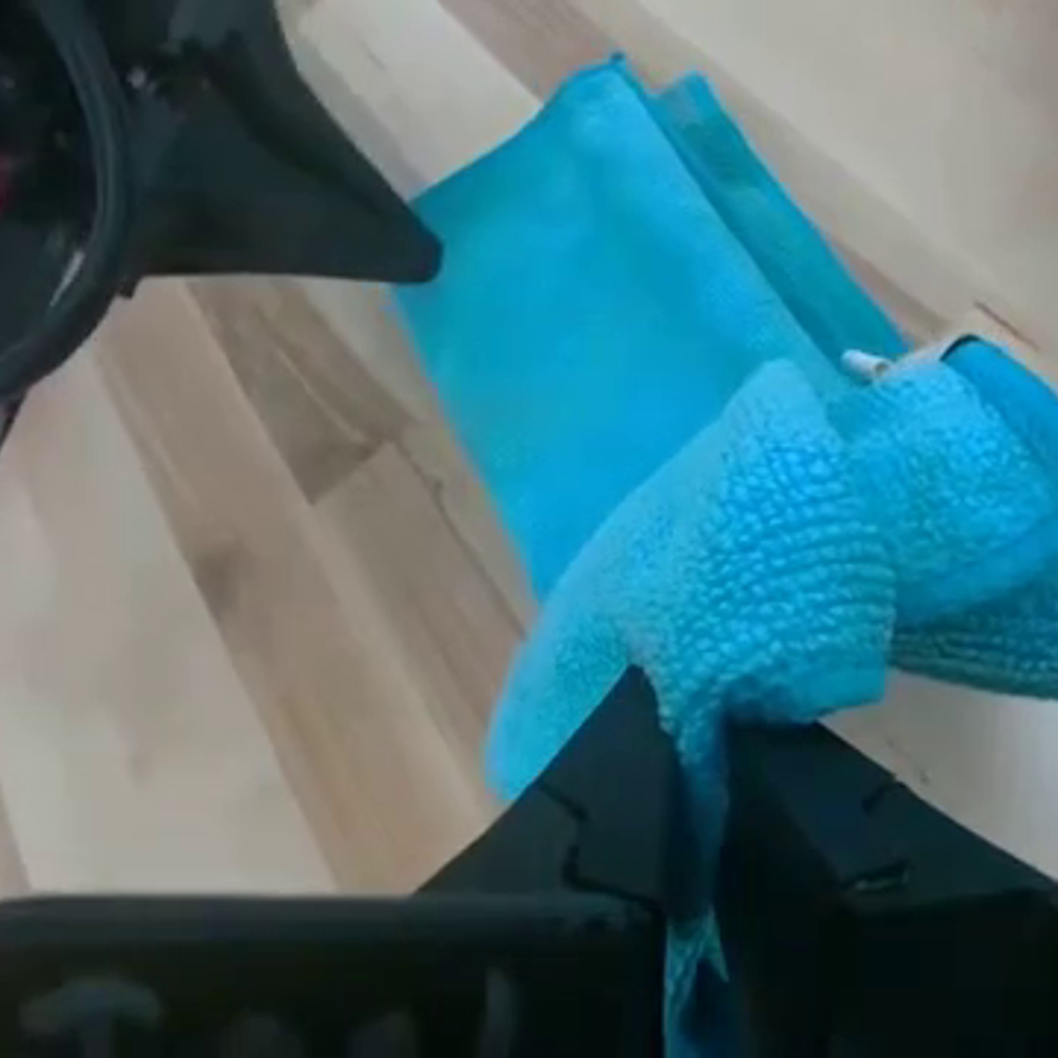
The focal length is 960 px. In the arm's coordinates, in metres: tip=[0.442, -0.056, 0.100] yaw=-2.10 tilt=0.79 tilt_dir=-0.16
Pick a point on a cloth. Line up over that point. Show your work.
Cloth: pixel (786, 518)
Going straight down, the gripper lands at: (676, 698)
Offset right in the picture ~ 0.015 m
Offset up in the picture ~ 0.014 m
Picture right, in the arm's axes = (cos(yaw), sin(yaw)) = (cos(-2.10), sin(-2.10)) = (-0.505, -0.863)
Picture up, in the arm's axes = (-sin(yaw), cos(yaw)) = (0.863, -0.505)
Move = offset right * picture right + offset up * picture up = 0.015 * (-0.505, -0.863) + 0.014 * (0.863, -0.505) = (0.005, -0.020) m
New position = tip + move = (0.442, -0.056) + (0.005, -0.020) = (0.447, -0.076) m
Distance to move = sqrt(0.005**2 + (-0.020)**2) = 0.021 m
Lined up already (within 0.02 m)? 0.021 >= 0.02, so no
